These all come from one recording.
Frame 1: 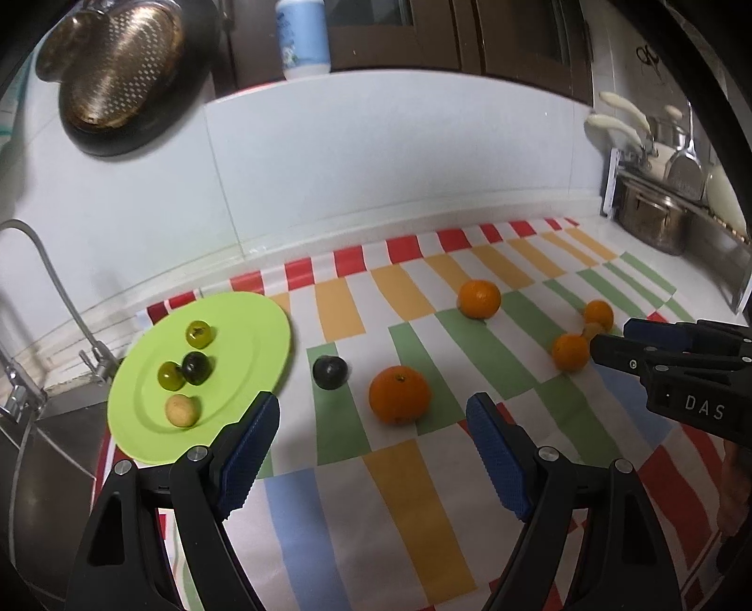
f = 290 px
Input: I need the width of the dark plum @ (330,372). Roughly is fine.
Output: 0.03 m or so.
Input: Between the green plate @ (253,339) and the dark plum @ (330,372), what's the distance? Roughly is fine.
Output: roughly 0.10 m
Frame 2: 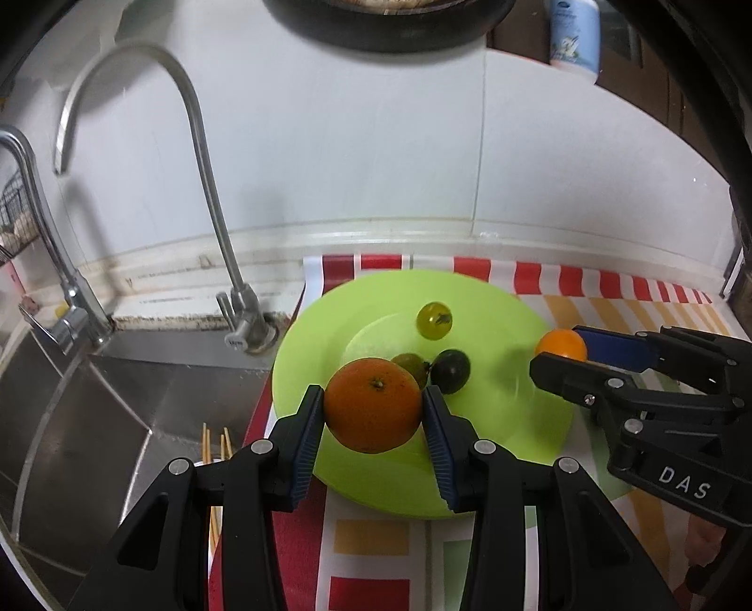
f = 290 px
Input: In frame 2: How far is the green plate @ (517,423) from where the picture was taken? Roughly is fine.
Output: Looks like 0.17 m.
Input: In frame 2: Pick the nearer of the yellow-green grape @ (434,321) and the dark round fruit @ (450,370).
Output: The dark round fruit is the nearer one.
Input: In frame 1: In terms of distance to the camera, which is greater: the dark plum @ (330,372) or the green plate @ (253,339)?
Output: The green plate is the more distant one.
